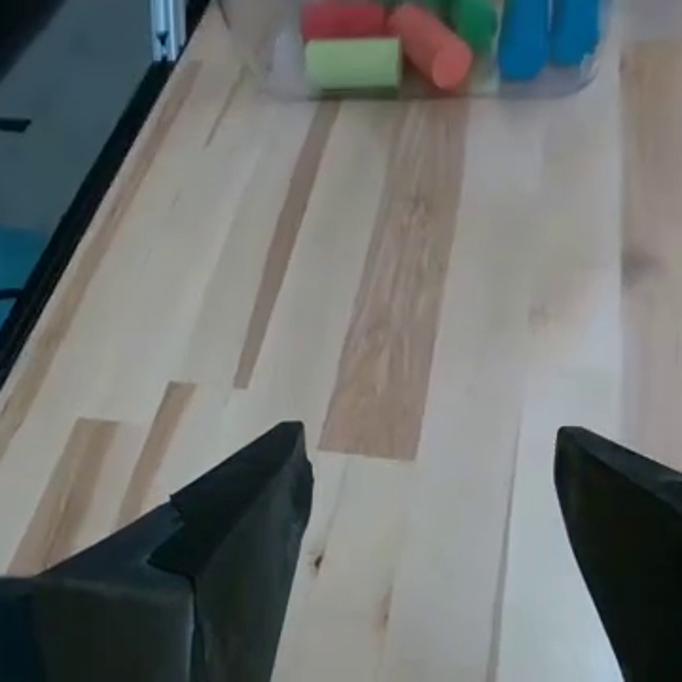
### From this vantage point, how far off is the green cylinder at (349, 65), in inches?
About 15.4 inches from the camera.

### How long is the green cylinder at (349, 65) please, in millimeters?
Roughly 63 millimeters at its longest.

